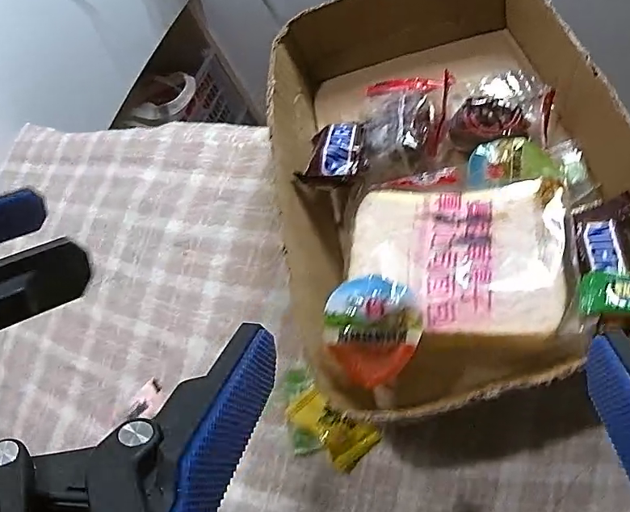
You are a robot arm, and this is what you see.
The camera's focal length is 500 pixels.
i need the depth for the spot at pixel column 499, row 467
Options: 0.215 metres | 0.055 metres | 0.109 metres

0.215 metres

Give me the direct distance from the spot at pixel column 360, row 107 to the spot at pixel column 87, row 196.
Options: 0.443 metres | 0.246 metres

0.246 metres

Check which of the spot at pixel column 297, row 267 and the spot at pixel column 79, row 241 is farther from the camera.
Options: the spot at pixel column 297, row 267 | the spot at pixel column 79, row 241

the spot at pixel column 79, row 241

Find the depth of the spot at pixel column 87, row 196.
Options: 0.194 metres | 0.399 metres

0.399 metres

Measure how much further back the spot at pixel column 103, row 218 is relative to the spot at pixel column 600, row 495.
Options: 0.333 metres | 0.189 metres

0.189 metres

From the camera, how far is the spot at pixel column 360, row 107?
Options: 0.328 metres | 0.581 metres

0.328 metres

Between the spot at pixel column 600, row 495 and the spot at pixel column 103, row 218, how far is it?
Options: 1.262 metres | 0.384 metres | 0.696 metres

0.384 metres

